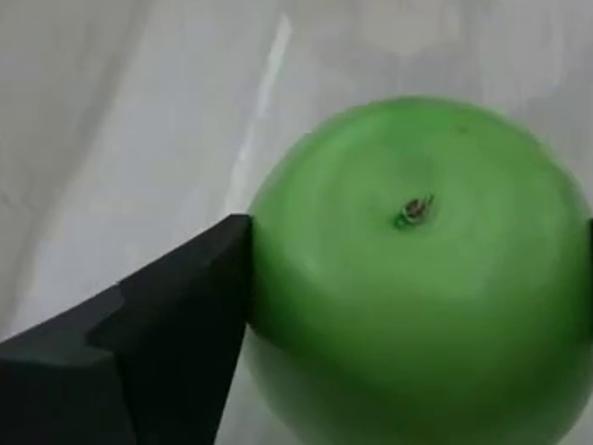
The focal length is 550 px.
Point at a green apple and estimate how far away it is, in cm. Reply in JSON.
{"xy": [416, 266], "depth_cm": 8.5}
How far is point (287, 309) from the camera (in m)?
0.088
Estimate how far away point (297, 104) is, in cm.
18.3
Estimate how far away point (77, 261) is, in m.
0.151
